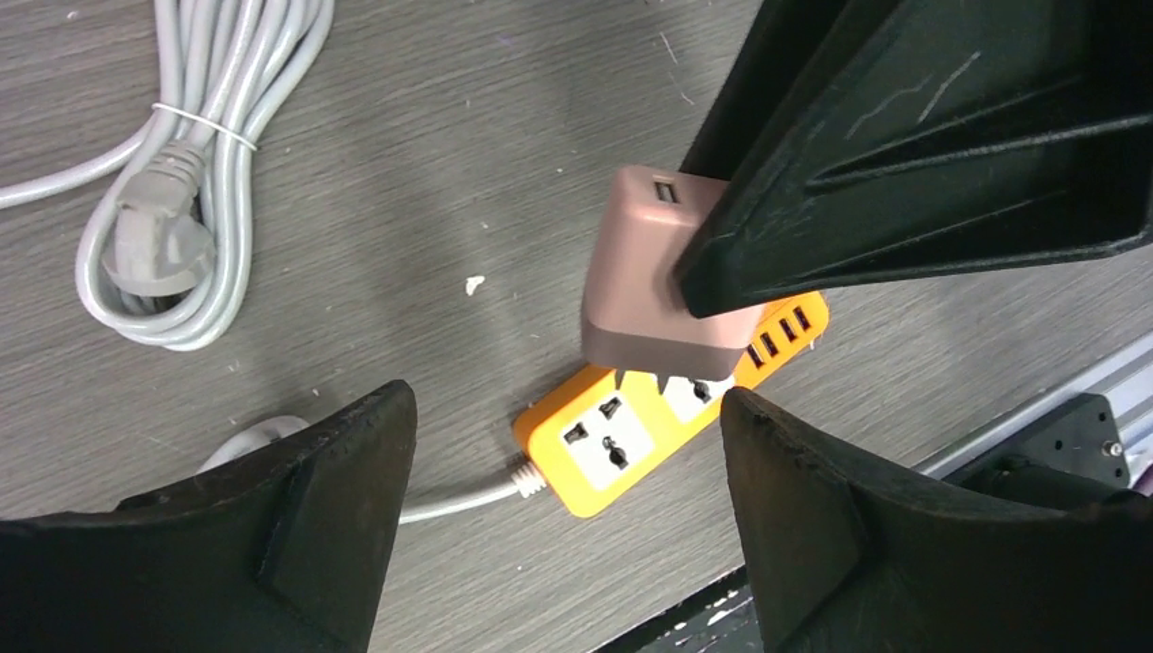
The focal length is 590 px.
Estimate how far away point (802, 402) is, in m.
0.321
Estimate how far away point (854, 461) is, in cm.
9.3
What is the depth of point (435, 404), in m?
0.267
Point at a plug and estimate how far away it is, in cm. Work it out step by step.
Position in the image: (158, 259)
Edge pixels: (147, 164), (163, 295)
Span in pixels = sqrt((163 - 147)^2 + (295 - 164)^2) = 132 px
True span: about 4.7 cm
Depth = focal length * true span / span in pixels = 590 * 4.7 / 132 = 21.0 cm
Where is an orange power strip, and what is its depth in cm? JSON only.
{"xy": [598, 431], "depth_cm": 25.7}
